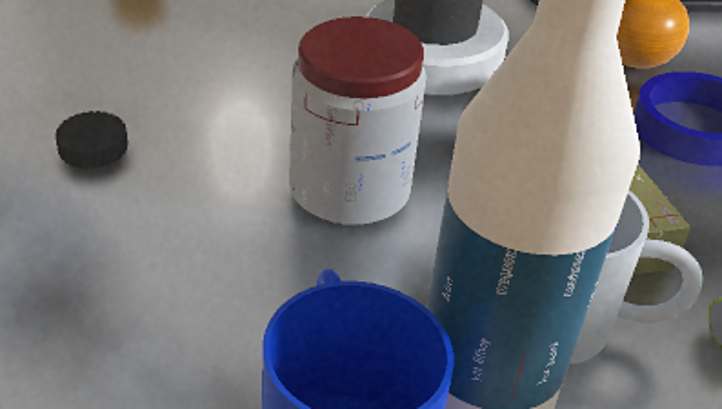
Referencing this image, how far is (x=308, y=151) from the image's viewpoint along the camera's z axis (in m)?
0.607

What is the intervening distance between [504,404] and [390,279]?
14.7 cm

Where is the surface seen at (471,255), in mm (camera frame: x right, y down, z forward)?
(49, 23, 426)

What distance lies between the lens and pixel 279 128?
0.721m

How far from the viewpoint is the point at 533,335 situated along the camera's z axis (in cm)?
44.4

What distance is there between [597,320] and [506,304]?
0.424 feet

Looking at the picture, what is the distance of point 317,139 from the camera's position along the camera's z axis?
595 mm

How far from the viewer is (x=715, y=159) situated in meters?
0.715

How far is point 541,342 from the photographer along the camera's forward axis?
1.471ft

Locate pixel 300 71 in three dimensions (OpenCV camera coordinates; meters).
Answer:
(-0.038, -0.085, 0.587)

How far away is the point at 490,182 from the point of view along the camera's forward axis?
397 mm

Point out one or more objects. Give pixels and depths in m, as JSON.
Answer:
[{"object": "bottle", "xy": [541, 177], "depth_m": 0.385}]

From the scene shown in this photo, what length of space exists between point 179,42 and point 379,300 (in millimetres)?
428

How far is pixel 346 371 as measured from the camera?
510 millimetres
